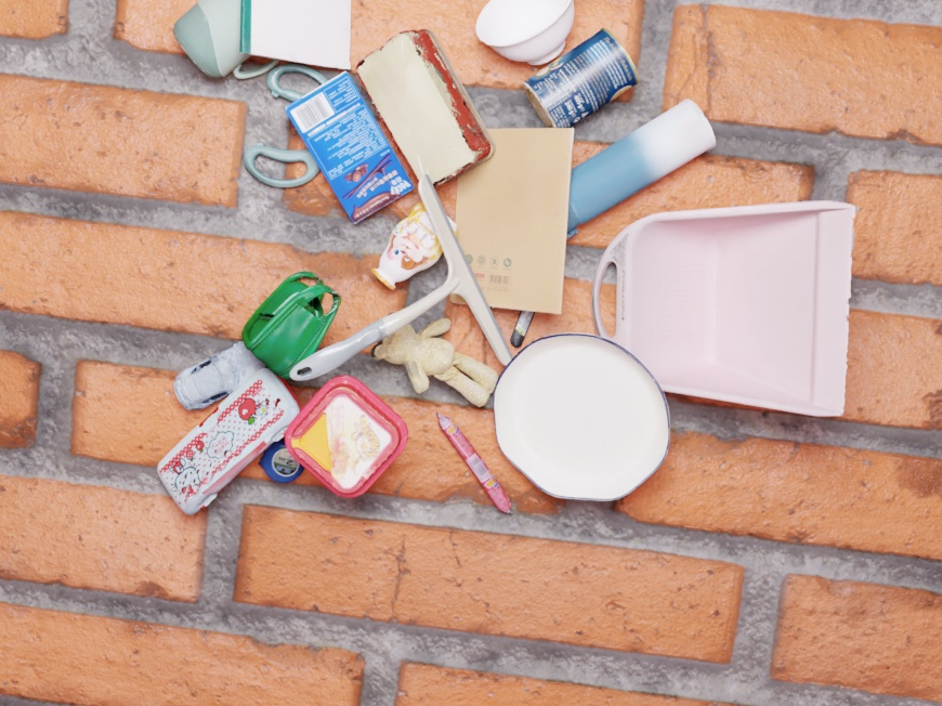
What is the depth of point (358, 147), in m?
1.150
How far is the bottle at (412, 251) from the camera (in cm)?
116.7
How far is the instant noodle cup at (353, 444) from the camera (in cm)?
116.3
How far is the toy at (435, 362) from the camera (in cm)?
118.6
